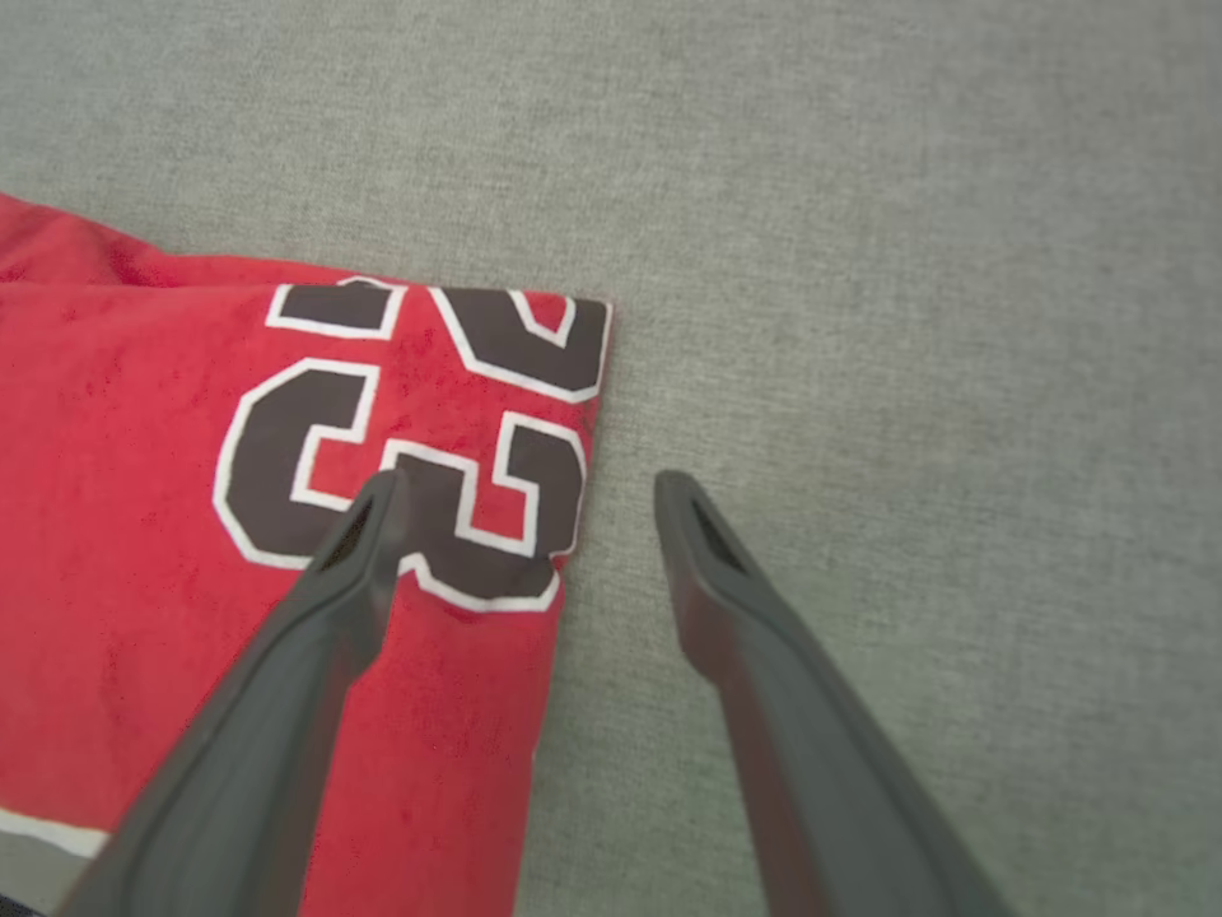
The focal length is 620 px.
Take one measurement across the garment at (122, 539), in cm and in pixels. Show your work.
Real size: about 14.3 cm
Edges: (66, 823), (179, 256)
Size in the image = sqrt((179 - 66)^2 + (823 - 256)^2) = 578 px
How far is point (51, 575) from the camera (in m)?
0.13
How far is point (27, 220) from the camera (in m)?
0.16
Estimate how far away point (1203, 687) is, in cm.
12.9
